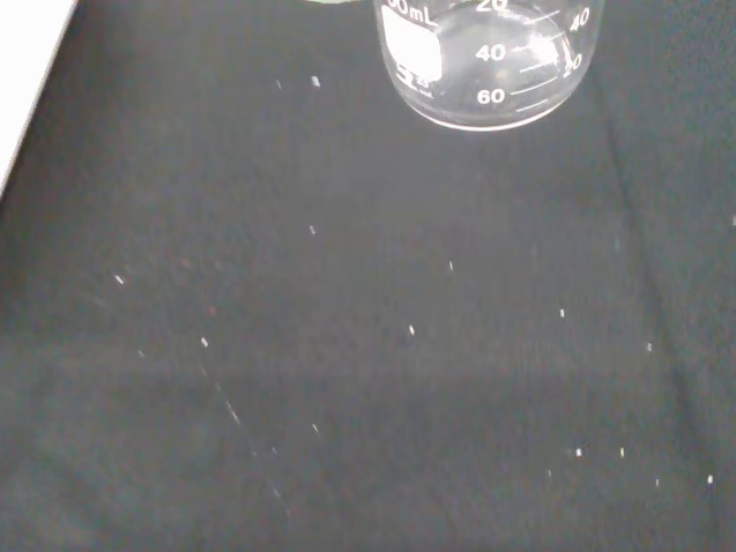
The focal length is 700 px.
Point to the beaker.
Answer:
[483, 62]

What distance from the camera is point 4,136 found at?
28.9cm

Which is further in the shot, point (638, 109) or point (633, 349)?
point (638, 109)

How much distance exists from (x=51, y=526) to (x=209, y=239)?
118 millimetres

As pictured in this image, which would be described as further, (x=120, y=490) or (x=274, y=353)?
(x=274, y=353)

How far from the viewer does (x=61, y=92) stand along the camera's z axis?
1.087 ft

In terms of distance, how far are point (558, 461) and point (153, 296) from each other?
0.530 feet

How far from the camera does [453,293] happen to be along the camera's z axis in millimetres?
274

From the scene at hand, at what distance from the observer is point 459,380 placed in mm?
256

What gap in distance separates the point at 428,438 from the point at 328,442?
0.03 meters

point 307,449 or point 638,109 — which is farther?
point 638,109

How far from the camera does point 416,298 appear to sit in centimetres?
27.3

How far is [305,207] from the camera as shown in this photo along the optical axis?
0.30m

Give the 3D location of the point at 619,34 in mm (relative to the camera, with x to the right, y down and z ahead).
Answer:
(122, -118, 346)

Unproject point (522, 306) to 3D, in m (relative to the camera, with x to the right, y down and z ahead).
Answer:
(0.059, 0.012, 0.270)

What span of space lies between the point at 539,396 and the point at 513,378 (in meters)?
0.01

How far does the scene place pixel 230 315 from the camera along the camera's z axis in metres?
0.27

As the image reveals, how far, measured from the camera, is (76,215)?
29.5 cm
